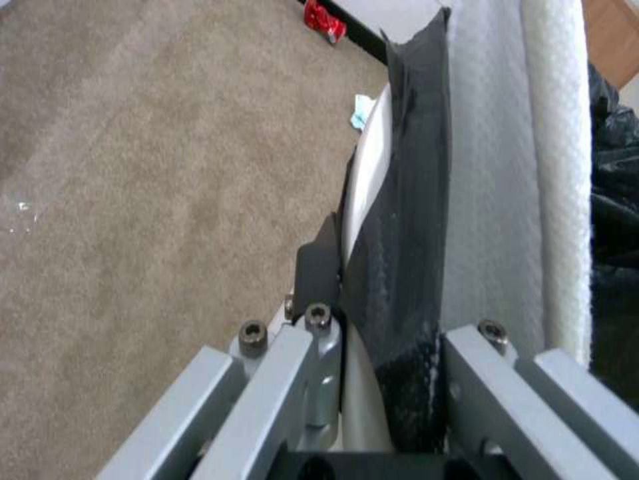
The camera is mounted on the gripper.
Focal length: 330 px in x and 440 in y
- In this photo, does the spot at column 63, row 220 lie less than 20 cm from the point the shot was taken from? Reply YES or NO.
= NO.
- Report the depth value at the spot at column 80, row 429. In centimeters, please.
= 36.6
- Tell me the distance between the spot at column 181, row 165 and the spot at column 21, row 346. In centimeters, please.
= 28.8
- I wonder if the spot at column 188, row 125 is further away from the camera than the spot at column 21, row 346. Reply YES or NO.
= YES.
- Is the spot at column 181, row 165 more remote from the camera than the spot at column 110, row 370? Reply YES or NO.
= YES.
